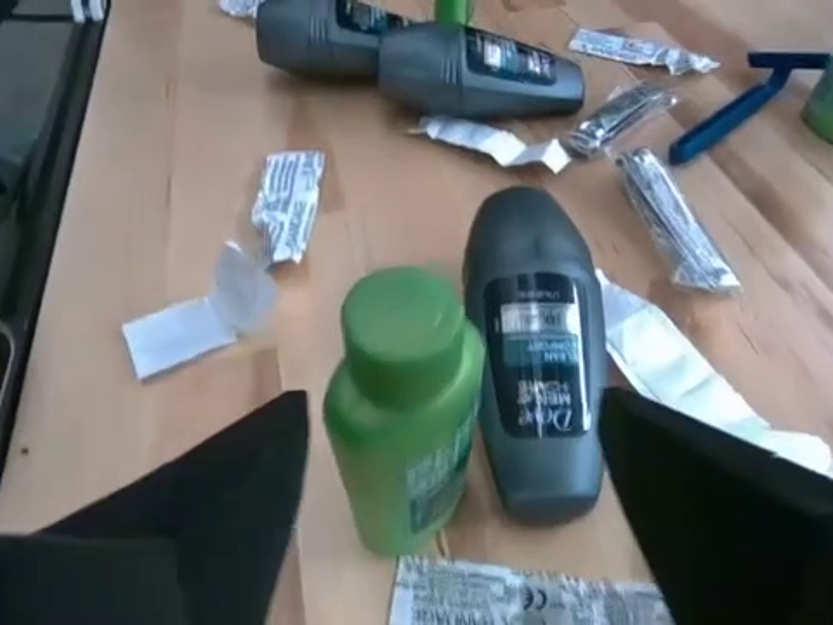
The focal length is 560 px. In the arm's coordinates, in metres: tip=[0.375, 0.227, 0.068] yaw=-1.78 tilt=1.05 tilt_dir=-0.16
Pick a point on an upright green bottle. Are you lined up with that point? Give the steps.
Upright green bottle: at (403, 408)
Spot straight below the gripper: (464, 407)
Error right in the image ≈ -0.012 m
Error up in the image ≈ -0.002 m
Image right, in the arm's axes = (cos(yaw), sin(yaw)) = (cos(-1.78), sin(-1.78)) = (-0.208, -0.978)
Image up, in the arm's axes = (-sin(yaw), cos(yaw)) = (0.978, -0.208)
Move = error right × image right + error up × image up = -0.012 × (-0.208, -0.978) + (-0.002) × (0.978, -0.208) = (0.001, 0.012) m
Target = tip + move = (0.375, 0.227) + (0.001, 0.012) = (0.376, 0.239) m
Distance to move = √(0.001² + 0.012²) = 0.012 m
Lined up (within 0.02 m)? 0.012 < 0.02, so yes
